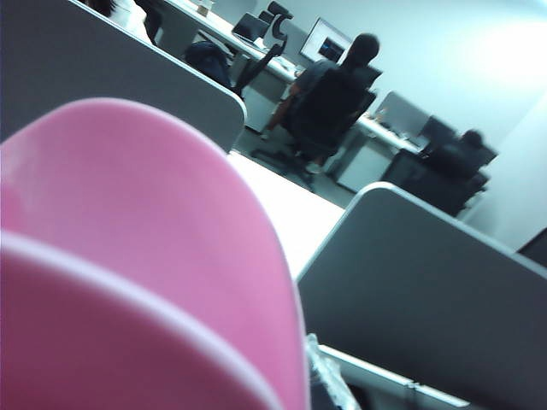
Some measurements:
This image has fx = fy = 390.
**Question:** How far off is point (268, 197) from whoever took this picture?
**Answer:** approximately 1.150 m

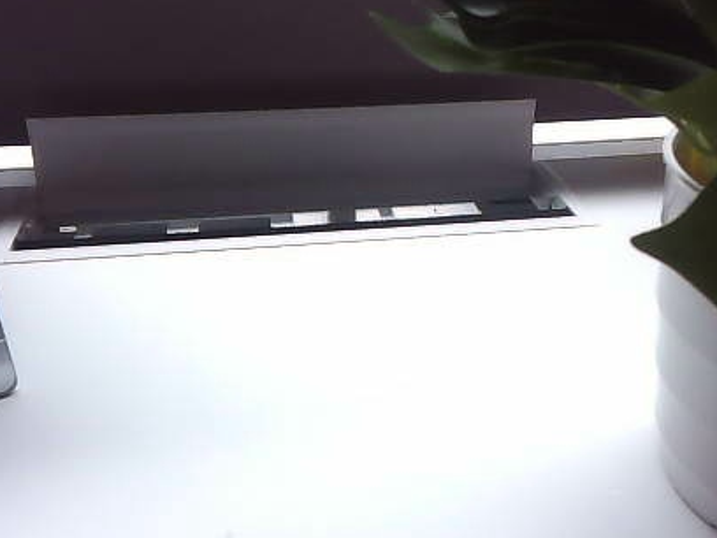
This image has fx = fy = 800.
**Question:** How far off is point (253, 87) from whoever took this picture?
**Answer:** approximately 0.585 m

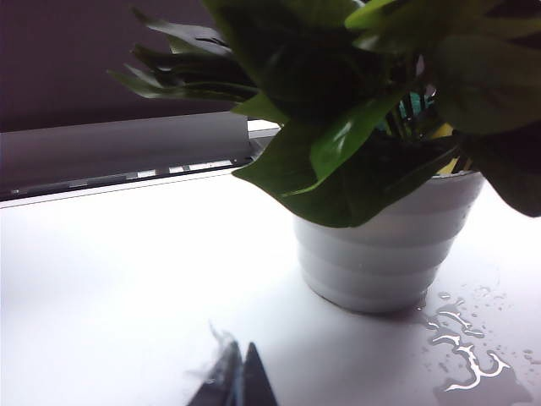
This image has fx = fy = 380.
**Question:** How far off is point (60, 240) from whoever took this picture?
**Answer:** approximately 0.394 m

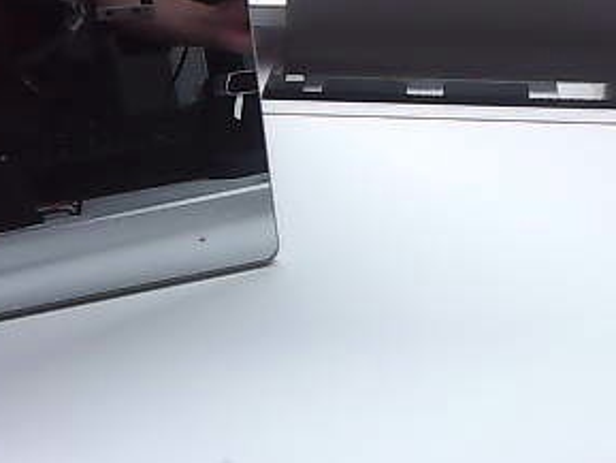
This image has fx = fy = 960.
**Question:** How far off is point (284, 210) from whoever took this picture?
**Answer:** approximately 0.438 m

